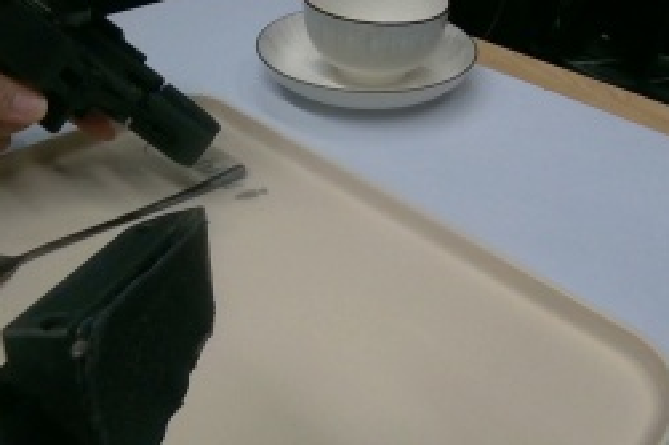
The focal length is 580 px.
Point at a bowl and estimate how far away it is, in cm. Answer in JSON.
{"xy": [390, 25], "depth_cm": 40.8}
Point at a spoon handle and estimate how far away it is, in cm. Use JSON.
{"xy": [233, 171], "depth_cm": 37.3}
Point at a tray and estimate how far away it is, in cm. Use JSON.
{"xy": [425, 398], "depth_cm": 24.9}
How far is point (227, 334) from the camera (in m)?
0.27
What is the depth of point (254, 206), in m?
0.34
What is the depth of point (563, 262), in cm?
32.5
